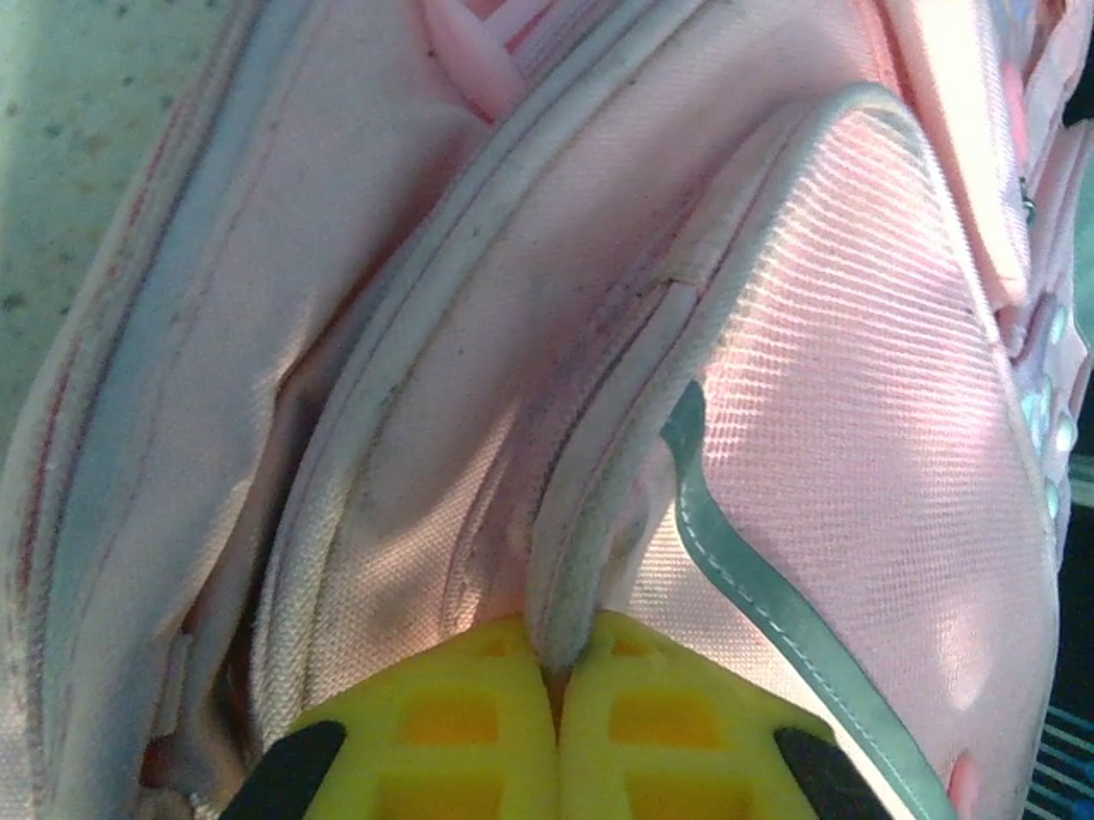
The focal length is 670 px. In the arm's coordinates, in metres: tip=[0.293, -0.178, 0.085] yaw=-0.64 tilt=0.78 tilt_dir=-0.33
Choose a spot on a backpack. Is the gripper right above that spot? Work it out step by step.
Backpack: at (582, 564)
Going straight down, the gripper lands at: (499, 616)
Error right in the picture ~ -0.003 m
Error up in the picture ~ 0.017 m
Picture right, in the arm's axes = (cos(yaw), sin(yaw)) = (cos(-0.64), sin(-0.64)) = (0.802, -0.597)
Picture up, in the arm's axes = (-sin(yaw), cos(yaw)) = (0.597, 0.802)
Move = error right * picture right + error up * picture up = -0.003 * (0.802, -0.597) + 0.017 * (0.597, 0.802) = (0.008, 0.015) m
Goal = tip + move = (0.293, -0.178) + (0.008, 0.015) = (0.301, -0.163) m
Distance to move = sqrt(0.008**2 + 0.015**2) = 0.017 m
Lined up (within 0.02 m)? 0.017 < 0.02, so yes
